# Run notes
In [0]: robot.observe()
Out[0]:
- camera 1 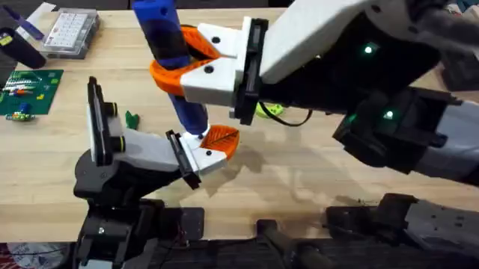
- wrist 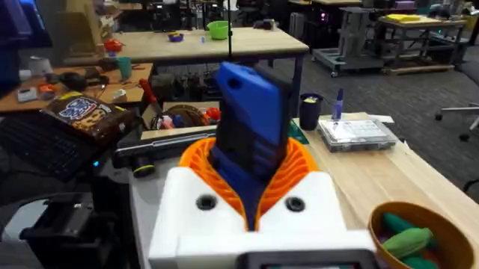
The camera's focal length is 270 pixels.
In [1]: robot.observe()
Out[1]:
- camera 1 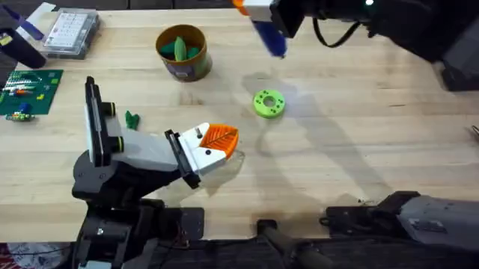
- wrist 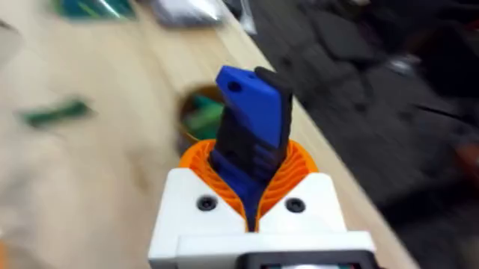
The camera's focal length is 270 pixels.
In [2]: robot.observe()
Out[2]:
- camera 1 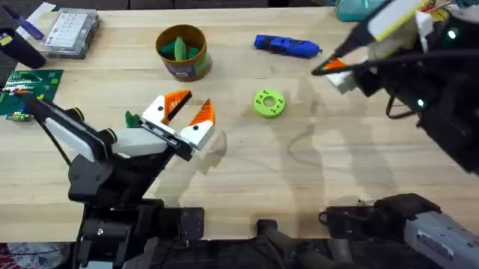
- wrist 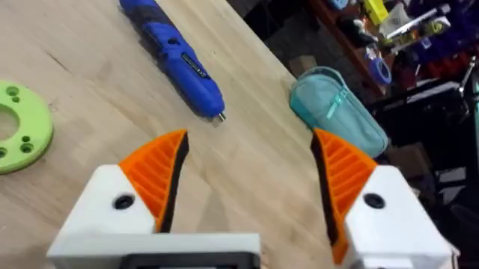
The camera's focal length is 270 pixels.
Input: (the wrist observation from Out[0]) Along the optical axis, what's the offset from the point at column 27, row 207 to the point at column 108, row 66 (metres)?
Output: The difference in camera distance, the point at column 108, row 66 minus the point at column 27, row 207, is 1.73 metres.
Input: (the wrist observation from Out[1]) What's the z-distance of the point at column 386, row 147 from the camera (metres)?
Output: In camera coordinates, the point at column 386, row 147 has a depth of 2.04 metres.
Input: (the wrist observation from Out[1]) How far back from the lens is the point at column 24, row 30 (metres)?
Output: The point at column 24, row 30 lies at roughly 0.56 metres from the camera.
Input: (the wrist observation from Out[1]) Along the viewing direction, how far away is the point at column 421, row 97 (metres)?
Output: The range from the camera to the point at column 421, row 97 is 2.52 metres.
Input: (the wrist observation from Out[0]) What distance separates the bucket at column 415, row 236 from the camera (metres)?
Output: The photo places the bucket at column 415, row 236 at a depth of 0.51 metres.
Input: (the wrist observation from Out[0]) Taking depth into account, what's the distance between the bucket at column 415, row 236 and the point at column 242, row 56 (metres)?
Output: distance from the bucket at column 415, row 236 to the point at column 242, row 56 is roughly 2.42 metres
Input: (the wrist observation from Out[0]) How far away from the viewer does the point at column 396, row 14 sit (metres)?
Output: From the lens, the point at column 396, row 14 is about 5.26 metres away.
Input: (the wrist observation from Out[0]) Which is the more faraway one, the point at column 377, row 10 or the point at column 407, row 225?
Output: Between the point at column 377, row 10 and the point at column 407, row 225, the more distant from the lens is the point at column 377, row 10.
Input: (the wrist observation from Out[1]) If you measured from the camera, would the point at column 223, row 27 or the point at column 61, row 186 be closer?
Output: Comparing the point at column 223, row 27 with the point at column 61, row 186, the nearer to the camera is the point at column 61, row 186.
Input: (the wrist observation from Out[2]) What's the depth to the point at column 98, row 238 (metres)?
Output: The point at column 98, row 238 sits 0.10 metres from the camera.
